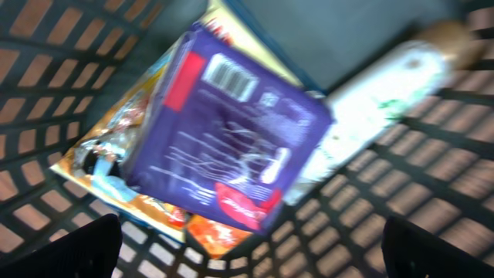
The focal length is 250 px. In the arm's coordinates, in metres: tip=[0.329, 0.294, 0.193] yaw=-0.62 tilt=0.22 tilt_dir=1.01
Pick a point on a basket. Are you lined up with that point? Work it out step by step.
Basket: at (417, 177)
Spot straight below the gripper: (248, 156)
Error right in the picture ≈ 0.128 m
Error up in the picture ≈ -0.016 m
Picture right, in the arm's axes = (cos(yaw), sin(yaw)) = (cos(-0.62), sin(-0.62)) = (0.814, -0.581)
Picture up, in the arm's axes = (-sin(yaw), cos(yaw)) = (0.581, 0.814)
Move = error right * picture right + error up * picture up = 0.128 * (0.814, -0.581) + (-0.016) * (0.581, 0.814) = (0.095, -0.087) m
Goal = tip + move = (0.329, 0.294) + (0.095, -0.087) = (0.424, 0.207) m
Distance to move = sqrt(0.095^2 + (-0.087)^2) = 0.129 m
Lined up (within 0.02 m)? 0.129 >= 0.02, so no
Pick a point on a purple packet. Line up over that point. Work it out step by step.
Purple packet: at (237, 127)
Spot straight below the gripper: (248, 156)
Error right in the picture ≈ -0.008 m
Error up in the picture ≈ 0.023 m
Picture right, in the arm's axes = (cos(yaw), sin(yaw)) = (cos(-0.62), sin(-0.62)) = (0.814, -0.581)
Picture up, in the arm's axes = (-sin(yaw), cos(yaw)) = (0.581, 0.814)
Move = error right * picture right + error up * picture up = -0.008 * (0.814, -0.581) + 0.023 * (0.581, 0.814) = (0.007, 0.023) m
Goal = tip + move = (0.329, 0.294) + (0.007, 0.023) = (0.336, 0.317) m
Distance to move = sqrt(0.007^2 + 0.023^2) = 0.024 m
Lined up already (within 0.02 m)? 0.024 >= 0.02, so no
